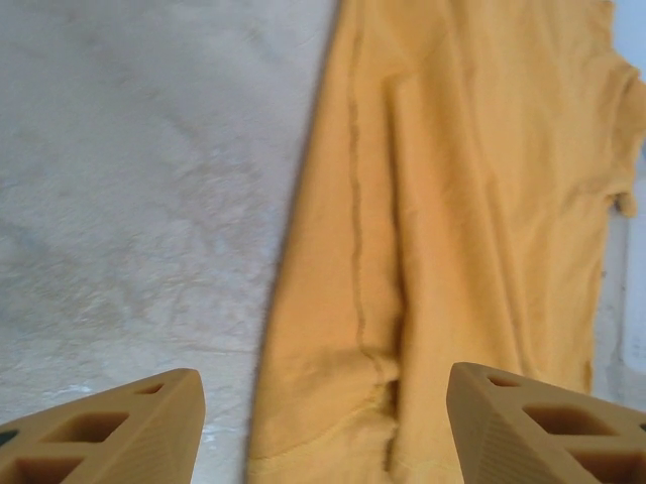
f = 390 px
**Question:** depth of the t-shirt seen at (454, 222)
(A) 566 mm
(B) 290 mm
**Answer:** B

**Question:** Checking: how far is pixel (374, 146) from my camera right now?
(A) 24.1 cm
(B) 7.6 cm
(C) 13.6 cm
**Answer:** A

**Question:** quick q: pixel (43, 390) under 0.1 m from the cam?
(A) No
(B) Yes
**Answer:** A

